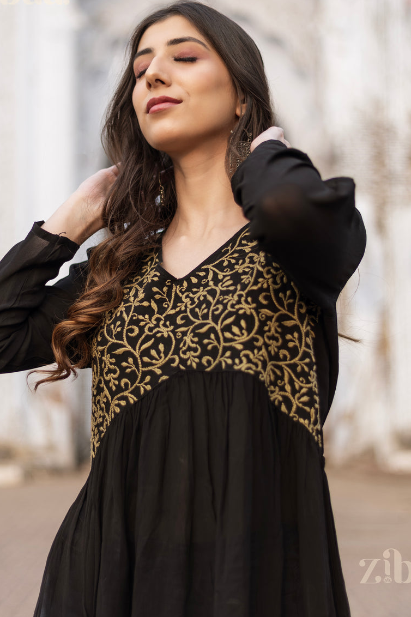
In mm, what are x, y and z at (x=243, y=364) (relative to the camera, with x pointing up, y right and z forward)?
(-85, 58, 1153)

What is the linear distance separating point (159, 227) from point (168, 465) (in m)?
0.50

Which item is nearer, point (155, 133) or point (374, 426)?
point (155, 133)

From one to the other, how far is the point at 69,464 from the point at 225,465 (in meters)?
6.32

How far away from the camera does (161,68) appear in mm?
1277

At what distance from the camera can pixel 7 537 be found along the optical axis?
456 cm

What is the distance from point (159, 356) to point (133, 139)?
530mm

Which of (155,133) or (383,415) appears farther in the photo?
(383,415)

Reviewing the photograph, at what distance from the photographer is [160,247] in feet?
4.56

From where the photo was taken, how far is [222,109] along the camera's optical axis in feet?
4.29

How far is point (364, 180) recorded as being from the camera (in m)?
7.43

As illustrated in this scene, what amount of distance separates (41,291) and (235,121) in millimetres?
470

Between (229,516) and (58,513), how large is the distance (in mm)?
4403

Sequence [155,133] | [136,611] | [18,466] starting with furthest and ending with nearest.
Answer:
1. [18,466]
2. [155,133]
3. [136,611]

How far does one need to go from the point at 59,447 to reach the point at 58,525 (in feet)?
7.94

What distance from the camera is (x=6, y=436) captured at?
7170 millimetres

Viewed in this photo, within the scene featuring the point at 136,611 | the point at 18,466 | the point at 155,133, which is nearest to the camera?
the point at 136,611

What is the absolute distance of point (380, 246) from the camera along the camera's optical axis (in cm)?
744

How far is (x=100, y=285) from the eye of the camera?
1299 mm

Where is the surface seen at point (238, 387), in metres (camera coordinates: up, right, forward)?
(-0.12, 0.05, 1.14)

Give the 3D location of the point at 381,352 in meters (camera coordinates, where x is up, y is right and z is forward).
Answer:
(-0.43, 1.73, 7.44)

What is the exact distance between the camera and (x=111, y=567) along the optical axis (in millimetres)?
1113

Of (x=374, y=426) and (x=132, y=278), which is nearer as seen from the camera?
(x=132, y=278)
